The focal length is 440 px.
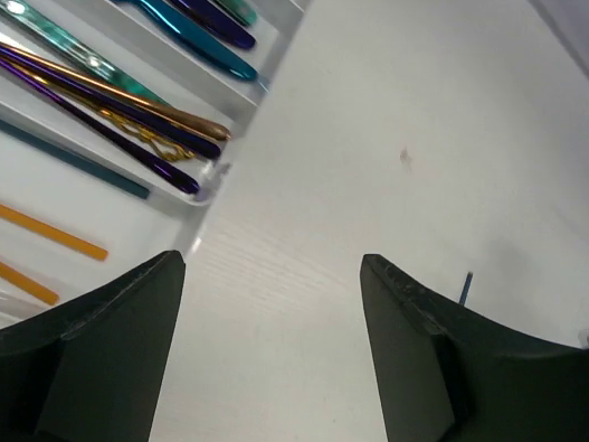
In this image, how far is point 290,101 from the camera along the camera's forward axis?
34.0 cm

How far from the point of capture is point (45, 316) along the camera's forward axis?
0.089m

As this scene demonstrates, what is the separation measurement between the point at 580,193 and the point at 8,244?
2.083 ft

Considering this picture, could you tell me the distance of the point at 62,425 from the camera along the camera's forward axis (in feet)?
0.237

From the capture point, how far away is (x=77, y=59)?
25.1cm

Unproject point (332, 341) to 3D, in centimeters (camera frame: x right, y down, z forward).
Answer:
(3.2, 10.3, 37.6)

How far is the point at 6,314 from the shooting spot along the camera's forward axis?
250 millimetres

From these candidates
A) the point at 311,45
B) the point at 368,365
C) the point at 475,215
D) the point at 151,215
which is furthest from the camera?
the point at 475,215

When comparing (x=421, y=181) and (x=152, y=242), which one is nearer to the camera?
(x=152, y=242)

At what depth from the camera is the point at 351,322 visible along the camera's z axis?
38.6 centimetres

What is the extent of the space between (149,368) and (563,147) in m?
0.587

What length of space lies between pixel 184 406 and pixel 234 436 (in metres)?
0.050

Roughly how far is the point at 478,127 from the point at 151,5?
343mm

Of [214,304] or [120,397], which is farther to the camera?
[214,304]

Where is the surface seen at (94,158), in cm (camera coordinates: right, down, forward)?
(-12.3, -3.8, 26.4)

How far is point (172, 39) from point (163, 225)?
124 mm

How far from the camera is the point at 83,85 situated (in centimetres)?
25.4

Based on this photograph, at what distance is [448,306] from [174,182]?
9.08 inches

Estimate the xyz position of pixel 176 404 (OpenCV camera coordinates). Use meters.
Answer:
(-0.084, 0.129, 0.307)

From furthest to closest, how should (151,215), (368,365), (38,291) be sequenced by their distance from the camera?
(368,365) → (151,215) → (38,291)

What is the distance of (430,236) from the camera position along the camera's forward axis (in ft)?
1.413

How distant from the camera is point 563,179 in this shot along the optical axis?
55.2 cm

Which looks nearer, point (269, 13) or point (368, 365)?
point (269, 13)
